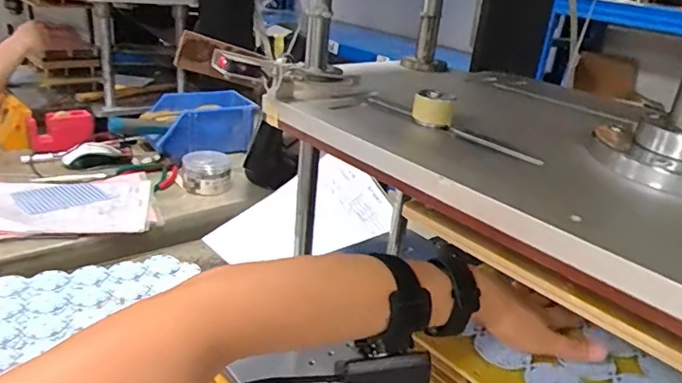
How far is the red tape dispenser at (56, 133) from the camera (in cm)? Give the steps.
Edges: (28, 135), (94, 126)
True size ~ 15.1 cm
Size in the image = sqrt((94 - 28)**2 + (135 - 126)**2) = 67 px
Focal length ~ 530 px
Distance from the camera = focal length * true size / size in the image = 530 * 15.1 / 67 = 119.4 cm
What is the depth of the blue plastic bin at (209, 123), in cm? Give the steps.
Edges: (145, 136), (253, 131)
True size ~ 26.0 cm
Size in the image = sqrt((253 - 145)**2 + (136 - 131)**2) = 108 px
Distance from the camera = focal length * true size / size in the image = 530 * 26.0 / 108 = 127.6 cm
